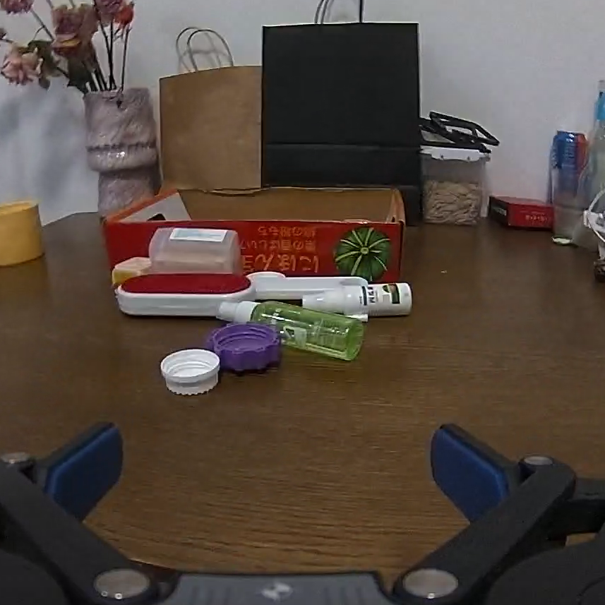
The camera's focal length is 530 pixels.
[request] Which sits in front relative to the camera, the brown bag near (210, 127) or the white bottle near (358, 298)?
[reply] Should be the white bottle.
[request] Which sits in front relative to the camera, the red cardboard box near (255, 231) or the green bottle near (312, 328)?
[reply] Should be the green bottle.
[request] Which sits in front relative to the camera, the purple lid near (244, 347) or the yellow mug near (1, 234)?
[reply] Should be the purple lid.
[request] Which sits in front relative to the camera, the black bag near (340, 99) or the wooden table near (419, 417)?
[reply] Should be the wooden table.
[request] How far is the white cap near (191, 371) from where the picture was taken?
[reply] The white cap near (191, 371) sits about 14.0 inches away.
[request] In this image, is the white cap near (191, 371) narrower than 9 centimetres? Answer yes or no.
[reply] Yes.
